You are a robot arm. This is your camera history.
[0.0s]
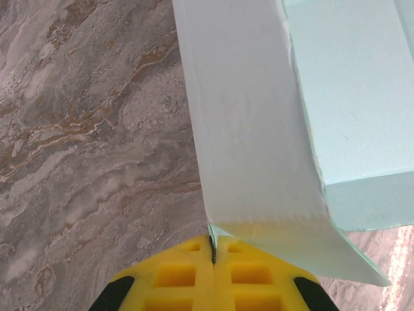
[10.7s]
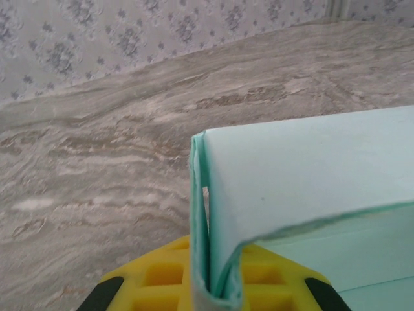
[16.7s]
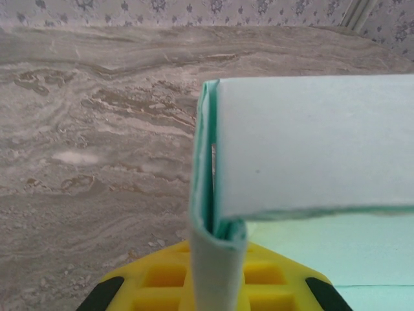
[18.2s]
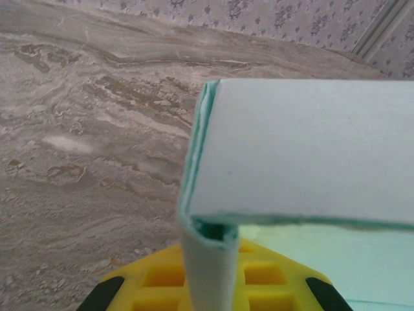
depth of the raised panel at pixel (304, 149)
Measured from the camera, the raised panel at pixel (304, 149) is 1.9 inches away.
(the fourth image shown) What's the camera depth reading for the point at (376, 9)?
The range from the camera to the point at (376, 9) is 24.3 inches.
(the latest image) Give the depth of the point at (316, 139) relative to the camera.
The distance from the camera to the point at (316, 139) is 2.0 inches.
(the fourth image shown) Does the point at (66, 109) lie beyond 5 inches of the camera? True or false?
True
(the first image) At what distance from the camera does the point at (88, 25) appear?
The camera sees the point at (88, 25) at a depth of 9.2 inches.
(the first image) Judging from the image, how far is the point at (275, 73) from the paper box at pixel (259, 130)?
The point at (275, 73) and the paper box at pixel (259, 130) are 0.6 inches apart.
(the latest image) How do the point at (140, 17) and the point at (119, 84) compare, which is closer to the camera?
Looking at the point at (140, 17) and the point at (119, 84), the camera sits closer to the point at (119, 84).
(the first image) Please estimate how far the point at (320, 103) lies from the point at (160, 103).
In the real scene, the point at (320, 103) and the point at (160, 103) are separated by 4.8 inches, point to point.
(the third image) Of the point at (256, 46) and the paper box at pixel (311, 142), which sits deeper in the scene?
Of the point at (256, 46) and the paper box at pixel (311, 142), the one farther from the camera is the point at (256, 46).
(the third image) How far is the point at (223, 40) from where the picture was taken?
The estimated depth of the point at (223, 40) from the camera is 16.4 inches.
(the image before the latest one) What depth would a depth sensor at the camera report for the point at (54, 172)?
The point at (54, 172) sits 7.2 inches from the camera.
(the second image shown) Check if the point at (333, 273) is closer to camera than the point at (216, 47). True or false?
True
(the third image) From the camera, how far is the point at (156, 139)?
The camera sees the point at (156, 139) at a depth of 9.0 inches.
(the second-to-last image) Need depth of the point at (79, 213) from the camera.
In camera coordinates, the point at (79, 213) has a depth of 6.5 inches.
